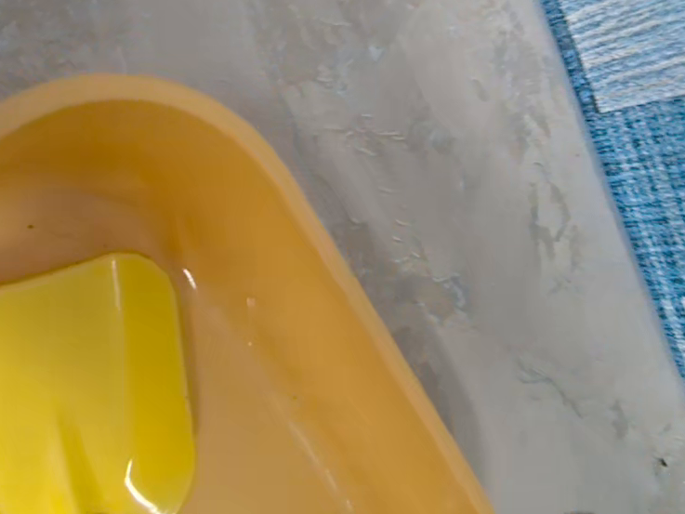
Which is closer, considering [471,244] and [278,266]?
[278,266]

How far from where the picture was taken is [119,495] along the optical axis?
0.570ft

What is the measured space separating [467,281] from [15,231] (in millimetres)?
194

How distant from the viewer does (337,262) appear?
6.61 inches

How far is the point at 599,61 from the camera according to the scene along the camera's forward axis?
37.1 cm

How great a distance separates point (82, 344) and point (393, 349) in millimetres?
84

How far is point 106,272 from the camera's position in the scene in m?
0.17

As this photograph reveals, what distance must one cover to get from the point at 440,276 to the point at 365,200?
0.05 metres

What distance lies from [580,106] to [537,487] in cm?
21.8

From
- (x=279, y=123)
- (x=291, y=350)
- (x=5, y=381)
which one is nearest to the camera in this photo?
(x=5, y=381)

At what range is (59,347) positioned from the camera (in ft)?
0.54

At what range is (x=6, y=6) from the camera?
0.17 meters

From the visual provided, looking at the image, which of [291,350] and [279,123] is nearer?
[291,350]

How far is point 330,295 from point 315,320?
0.61 inches

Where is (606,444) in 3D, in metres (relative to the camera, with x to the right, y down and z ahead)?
(0.153, 0.100, 0.373)

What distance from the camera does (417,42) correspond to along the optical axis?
27.7cm

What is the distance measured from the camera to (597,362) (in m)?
0.37

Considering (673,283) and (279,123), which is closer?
(279,123)

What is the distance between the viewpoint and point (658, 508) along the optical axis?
1.342ft

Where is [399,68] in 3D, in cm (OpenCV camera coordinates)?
(2.5, -7.9, 27.0)

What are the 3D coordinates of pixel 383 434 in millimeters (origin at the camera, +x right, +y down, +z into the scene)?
(13, 52, 206)

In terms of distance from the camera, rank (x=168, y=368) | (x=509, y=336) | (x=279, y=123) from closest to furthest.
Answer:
(x=168, y=368)
(x=279, y=123)
(x=509, y=336)

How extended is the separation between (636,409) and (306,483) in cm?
25.3
